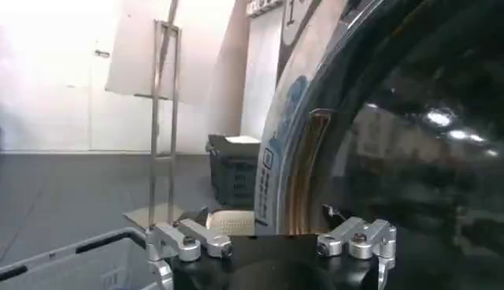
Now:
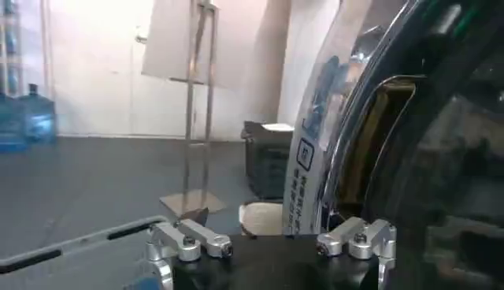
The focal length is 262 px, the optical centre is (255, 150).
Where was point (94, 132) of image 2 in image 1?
[47, 149]
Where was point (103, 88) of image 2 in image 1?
[58, 103]
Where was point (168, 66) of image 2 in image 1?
[133, 82]
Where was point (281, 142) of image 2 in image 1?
[245, 153]
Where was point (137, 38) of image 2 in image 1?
[96, 51]
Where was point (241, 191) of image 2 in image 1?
[207, 202]
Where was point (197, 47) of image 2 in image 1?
[161, 65]
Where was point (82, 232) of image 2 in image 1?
[40, 252]
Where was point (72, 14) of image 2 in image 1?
[22, 25]
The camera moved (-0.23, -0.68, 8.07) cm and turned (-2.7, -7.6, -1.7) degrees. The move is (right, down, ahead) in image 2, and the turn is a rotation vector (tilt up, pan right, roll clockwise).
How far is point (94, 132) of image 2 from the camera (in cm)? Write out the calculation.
In image 1: (47, 149)
Lens distortion: small
Corrected for the turn = (47, 149) rotated by (2.7, 7.6, 1.7) degrees = (99, 132)
Disparity in x = 99 - 94 = 5 px, too small to triangulate
Estimated depth ~ 283.8 cm
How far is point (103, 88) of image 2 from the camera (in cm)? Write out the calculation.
In image 1: (58, 103)
Lens distortion: small
Corrected for the turn = (58, 103) rotated by (2.7, 7.6, 1.7) degrees = (108, 90)
Disparity in x = 108 - 103 = 5 px, too small to triangulate
Estimated depth ~ 277.0 cm
